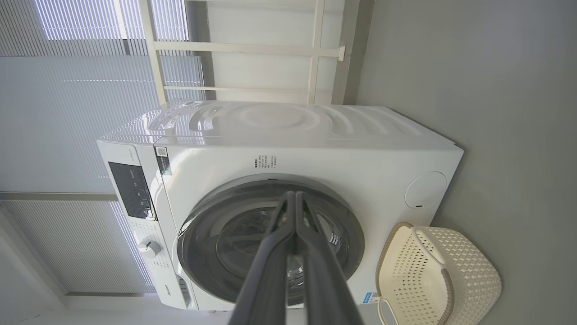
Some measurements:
Is it the basket at (x=469, y=275) or the spot at (x=231, y=112) that's farther from the camera? Reply in plain English.
Answer: The more distant is the spot at (x=231, y=112).
The white washing machine at (x=315, y=149) and the spot at (x=96, y=170): how much farther off is the second one? Reply in plain English.
Answer: It's 86.3 centimetres farther away.
Please report the distance between the lens and the spot at (x=369, y=58). Reply in plain English.
Answer: It's 102.0 centimetres away.
If you measured from the camera, would the spot at (x=177, y=90) or the spot at (x=431, y=200) be closer? Reply in plain English.
Answer: The closer one is the spot at (x=431, y=200).
